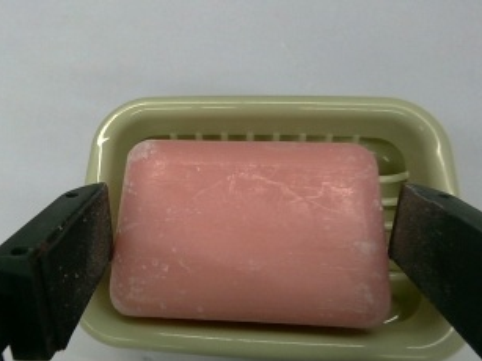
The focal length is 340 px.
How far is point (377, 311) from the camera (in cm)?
9.1
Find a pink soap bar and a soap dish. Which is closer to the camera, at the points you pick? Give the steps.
Pink soap bar: at (248, 245), depth ≈ 9.4 cm
Soap dish: at (383, 123), depth ≈ 11.8 cm
Compare the depths: 9.4 < 11.8
Answer: pink soap bar
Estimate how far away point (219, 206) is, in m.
0.098
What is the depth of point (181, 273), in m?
0.094
